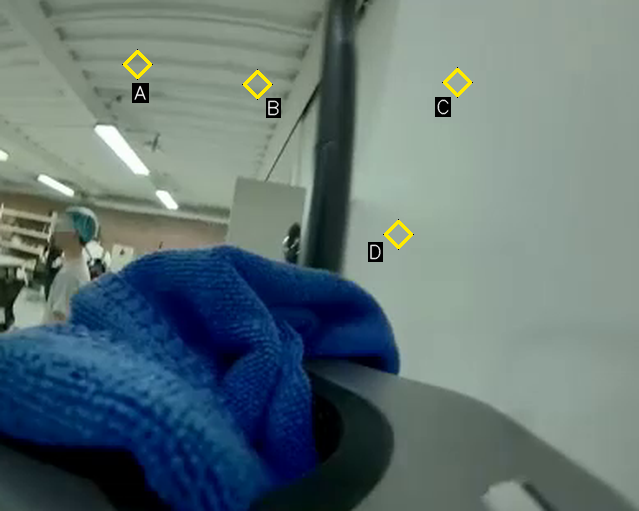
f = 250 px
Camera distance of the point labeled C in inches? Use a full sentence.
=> The estimated depth of the point labeled C from the camera is 19.5 inches.
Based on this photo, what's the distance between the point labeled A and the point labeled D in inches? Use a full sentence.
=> As the crow flies, the point labeled A to the point labeled D is 83.8 inches.
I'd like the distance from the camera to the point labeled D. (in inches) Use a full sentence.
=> The camera is separated from the point labeled D by 27.5 inches.
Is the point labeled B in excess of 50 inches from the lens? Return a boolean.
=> True
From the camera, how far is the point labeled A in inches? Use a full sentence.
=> From the viewpoint of this photo, the point labeled A is 47.5 inches away.
